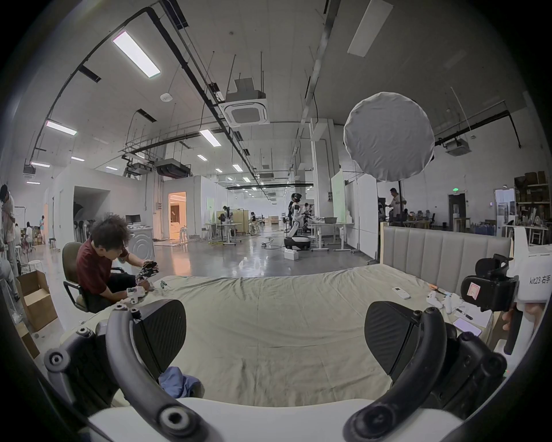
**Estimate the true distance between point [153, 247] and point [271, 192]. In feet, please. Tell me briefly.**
Somewhere around 20.2 ft.

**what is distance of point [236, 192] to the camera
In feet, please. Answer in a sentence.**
It's roughly 25.3 ft from the lens.

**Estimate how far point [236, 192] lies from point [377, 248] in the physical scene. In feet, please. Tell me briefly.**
~21.7 ft

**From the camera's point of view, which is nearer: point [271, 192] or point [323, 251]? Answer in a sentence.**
The closer one is point [323, 251].

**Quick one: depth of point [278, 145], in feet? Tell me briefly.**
Estimated at 26.1 ft.

